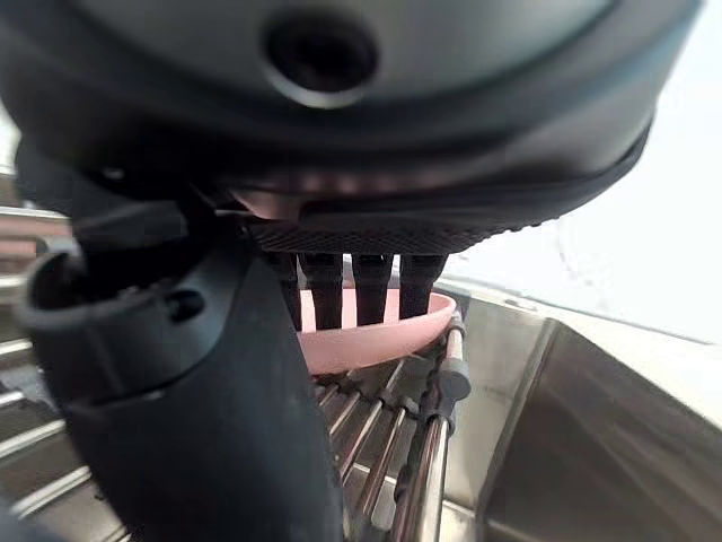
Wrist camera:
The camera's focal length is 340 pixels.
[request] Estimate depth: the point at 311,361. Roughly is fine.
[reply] Maybe 0.12 meters.
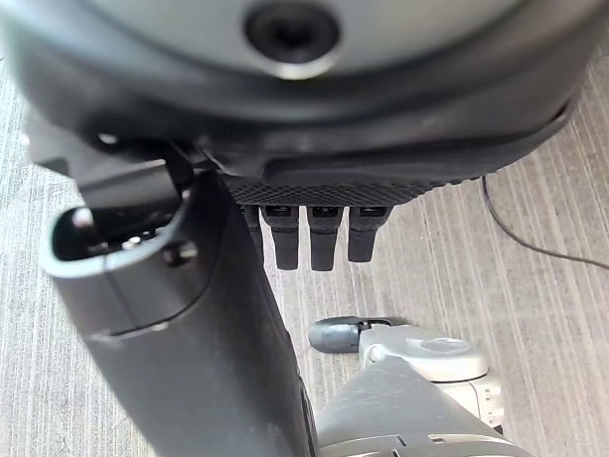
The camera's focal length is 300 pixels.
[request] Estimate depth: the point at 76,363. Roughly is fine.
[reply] Maybe 0.62 meters.
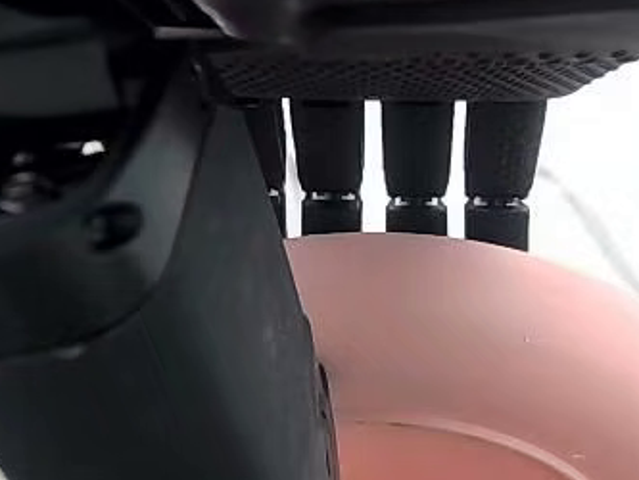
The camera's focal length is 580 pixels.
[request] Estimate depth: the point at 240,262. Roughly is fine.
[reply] Maybe 0.07 meters.
